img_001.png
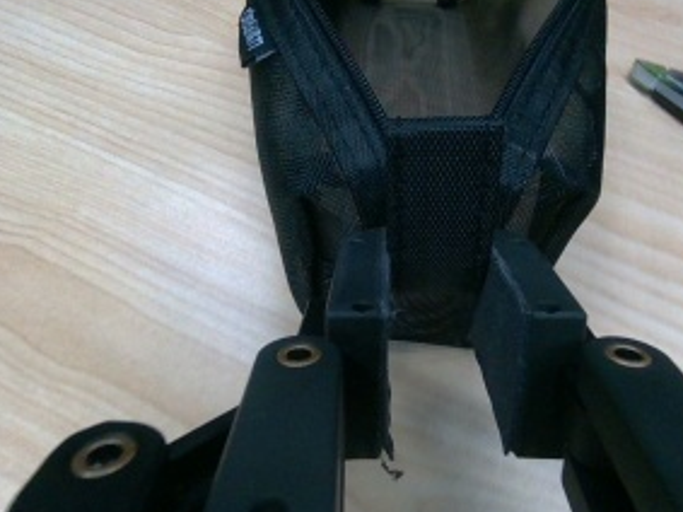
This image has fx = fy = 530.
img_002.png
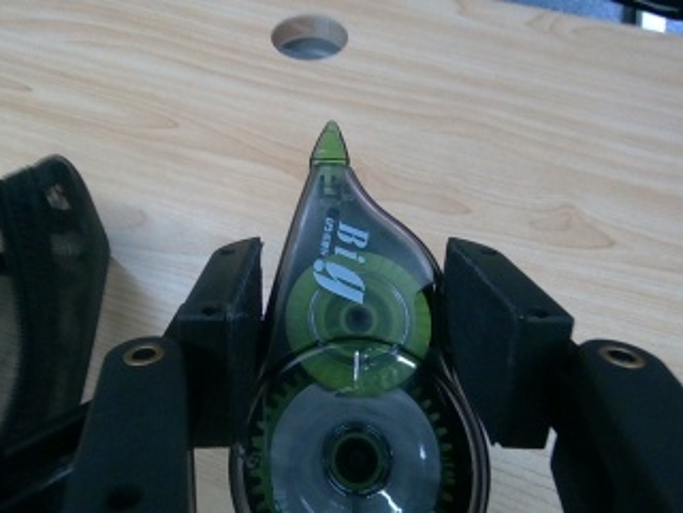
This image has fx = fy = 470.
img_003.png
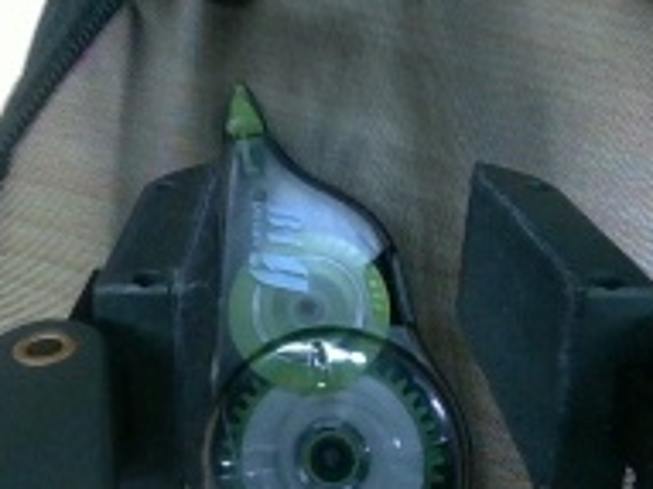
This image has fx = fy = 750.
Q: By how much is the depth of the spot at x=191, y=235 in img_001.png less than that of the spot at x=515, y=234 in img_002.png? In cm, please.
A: 5.6 centimetres
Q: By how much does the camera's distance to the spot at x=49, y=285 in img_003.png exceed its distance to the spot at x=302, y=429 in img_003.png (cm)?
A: roughly 5.5 centimetres
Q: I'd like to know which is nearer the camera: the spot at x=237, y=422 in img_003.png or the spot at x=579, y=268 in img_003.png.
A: the spot at x=579, y=268 in img_003.png
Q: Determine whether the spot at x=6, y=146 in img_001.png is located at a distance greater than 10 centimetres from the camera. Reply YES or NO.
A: YES
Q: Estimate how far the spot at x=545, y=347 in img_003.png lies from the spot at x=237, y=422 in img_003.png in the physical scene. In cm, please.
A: roughly 4.1 centimetres
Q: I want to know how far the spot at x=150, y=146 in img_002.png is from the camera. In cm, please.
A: roughly 24.3 centimetres
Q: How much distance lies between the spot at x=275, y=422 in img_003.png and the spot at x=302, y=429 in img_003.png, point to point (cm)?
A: roughly 0.4 centimetres
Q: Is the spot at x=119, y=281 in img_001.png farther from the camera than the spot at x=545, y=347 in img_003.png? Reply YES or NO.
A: YES
